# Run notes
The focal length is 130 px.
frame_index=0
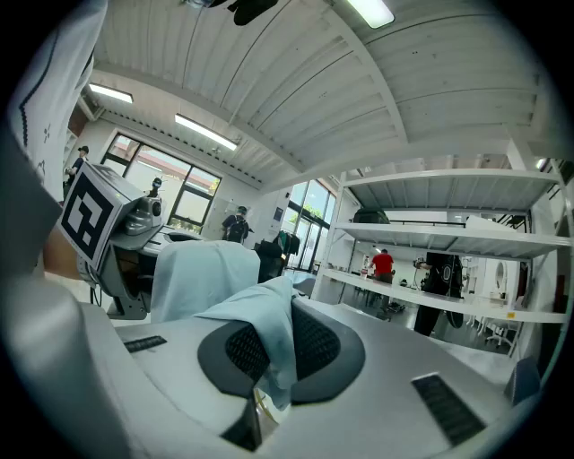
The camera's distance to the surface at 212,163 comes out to 3.20 m.
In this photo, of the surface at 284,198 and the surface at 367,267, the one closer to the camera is the surface at 367,267.
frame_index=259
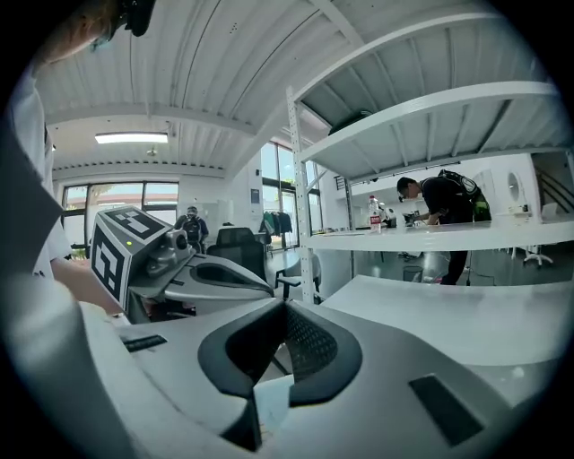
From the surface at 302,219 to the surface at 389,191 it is 6.04 m.
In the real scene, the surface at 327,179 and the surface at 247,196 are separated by 4.52 m, point to point.
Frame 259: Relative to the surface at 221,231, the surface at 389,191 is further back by 3.62 m.
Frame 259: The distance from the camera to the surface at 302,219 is 0.63 m.
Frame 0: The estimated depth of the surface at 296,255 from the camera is 5.47 m.
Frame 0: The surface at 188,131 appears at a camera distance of 2.24 m.
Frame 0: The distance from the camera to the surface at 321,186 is 6.11 m.
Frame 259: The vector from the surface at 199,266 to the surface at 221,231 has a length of 1.08 m.
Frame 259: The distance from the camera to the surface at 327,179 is 6.59 m.
